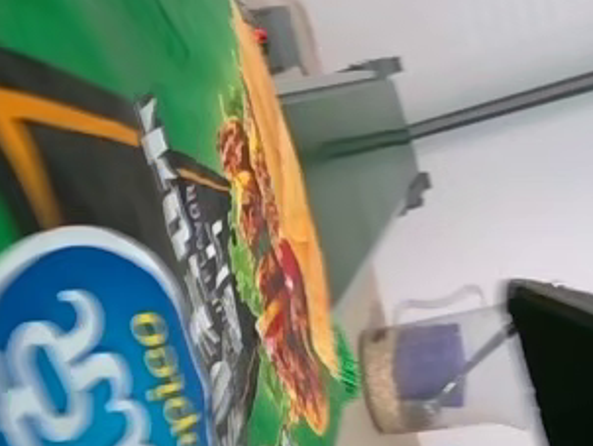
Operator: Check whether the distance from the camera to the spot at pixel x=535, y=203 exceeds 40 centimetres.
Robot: Yes.
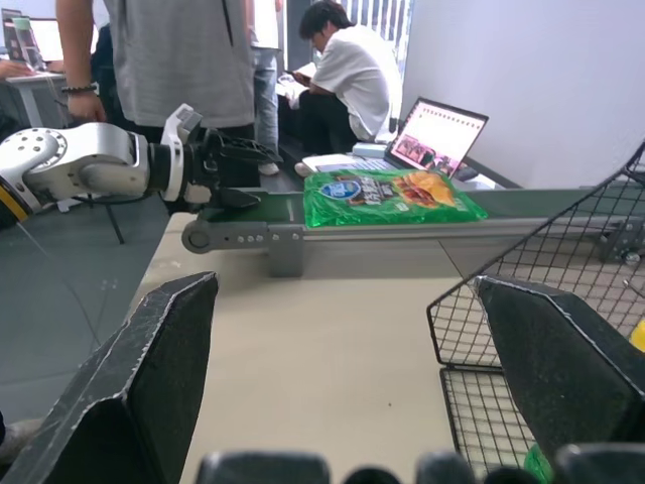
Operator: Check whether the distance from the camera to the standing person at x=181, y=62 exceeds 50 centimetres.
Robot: Yes.
